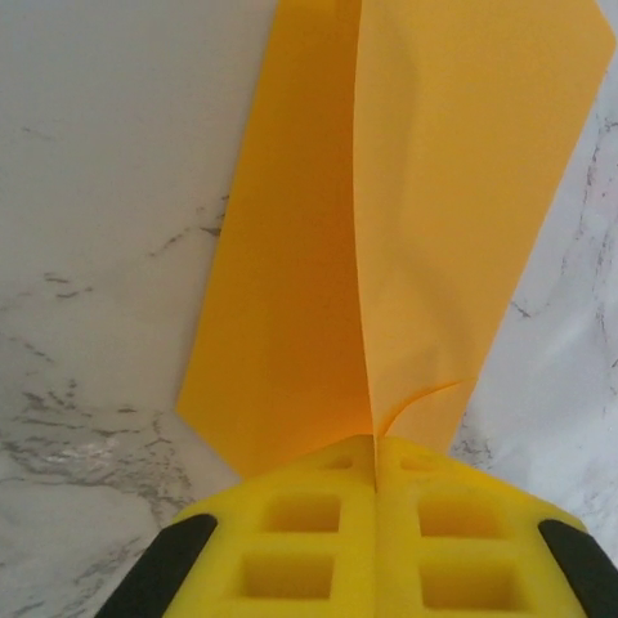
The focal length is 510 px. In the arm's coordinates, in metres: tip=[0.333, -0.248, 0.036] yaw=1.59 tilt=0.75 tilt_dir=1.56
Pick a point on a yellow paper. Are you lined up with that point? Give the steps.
Yellow paper: at (401, 168)
Going straight down, the gripper lands at: (321, 416)
Offset right in the picture ≈ 0.025 m
Offset up in the picture ≈ 0.047 m
Picture right, in the arm's axes = (cos(yaw), sin(yaw)) = (cos(1.59), sin(1.59)) = (-0.019, 1.000)
Picture up, in the arm's axes = (-sin(yaw), cos(yaw)) = (-1.000, -0.019)
Move = offset right · picture right + offset up · picture up = 0.025 · (-0.019, 1.000) + 0.047 · (-1.000, -0.019) = (-0.047, 0.024) m
Target = tip + move = (0.333, -0.248) + (-0.047, 0.024) = (0.286, -0.224) m
Length of the move = √((-0.047)² + 0.024²) = 0.053 m
Lined up (within 0.02 m)? 0.053 ≥ 0.02, so no
